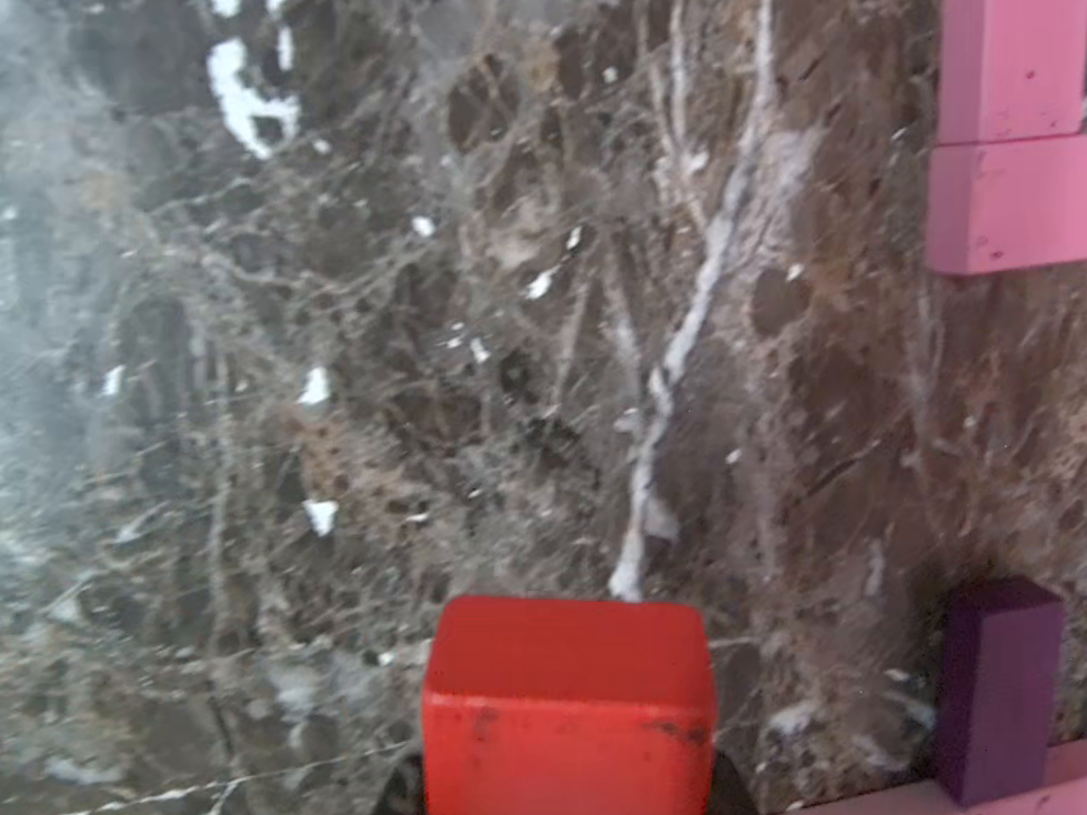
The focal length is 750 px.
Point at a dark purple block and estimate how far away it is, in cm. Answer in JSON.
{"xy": [987, 746], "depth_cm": 22.0}
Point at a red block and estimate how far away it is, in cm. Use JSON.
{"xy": [572, 691], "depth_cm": 7.3}
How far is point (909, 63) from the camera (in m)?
0.184
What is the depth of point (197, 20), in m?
0.145
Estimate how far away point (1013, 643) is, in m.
0.213
